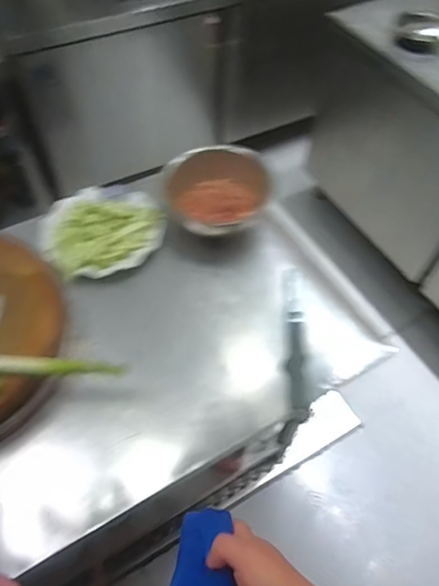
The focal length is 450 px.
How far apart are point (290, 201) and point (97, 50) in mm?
1009

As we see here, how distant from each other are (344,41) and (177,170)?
1139 millimetres

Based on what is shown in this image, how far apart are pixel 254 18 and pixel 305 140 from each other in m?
0.53

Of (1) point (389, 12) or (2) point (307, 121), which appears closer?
(1) point (389, 12)

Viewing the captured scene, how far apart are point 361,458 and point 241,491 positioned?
0.40 meters

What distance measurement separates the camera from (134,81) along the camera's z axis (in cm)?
164.0

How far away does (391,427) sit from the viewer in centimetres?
149.4

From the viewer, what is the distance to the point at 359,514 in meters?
1.35

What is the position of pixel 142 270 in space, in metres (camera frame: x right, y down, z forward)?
(-0.145, -0.043, 0.841)

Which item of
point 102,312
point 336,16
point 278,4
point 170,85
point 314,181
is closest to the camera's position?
point 102,312

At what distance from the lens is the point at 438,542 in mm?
1308

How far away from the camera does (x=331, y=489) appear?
138.2 centimetres

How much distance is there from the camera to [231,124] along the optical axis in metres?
1.94

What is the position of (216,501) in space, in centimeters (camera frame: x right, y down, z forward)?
(-0.8, 62.7, 134.5)

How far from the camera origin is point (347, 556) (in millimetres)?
1306

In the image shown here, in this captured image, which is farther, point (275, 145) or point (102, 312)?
point (275, 145)

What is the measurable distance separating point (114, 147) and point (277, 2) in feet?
2.65

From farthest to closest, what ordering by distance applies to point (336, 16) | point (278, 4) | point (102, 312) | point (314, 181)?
1. point (314, 181)
2. point (278, 4)
3. point (336, 16)
4. point (102, 312)

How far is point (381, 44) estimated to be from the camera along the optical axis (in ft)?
4.44

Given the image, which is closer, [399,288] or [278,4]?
[278,4]

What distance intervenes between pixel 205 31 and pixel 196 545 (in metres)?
1.64

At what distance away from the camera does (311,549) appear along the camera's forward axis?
4.274ft

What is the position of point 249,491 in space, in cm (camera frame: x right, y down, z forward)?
(9.4, 61.9, 139.2)
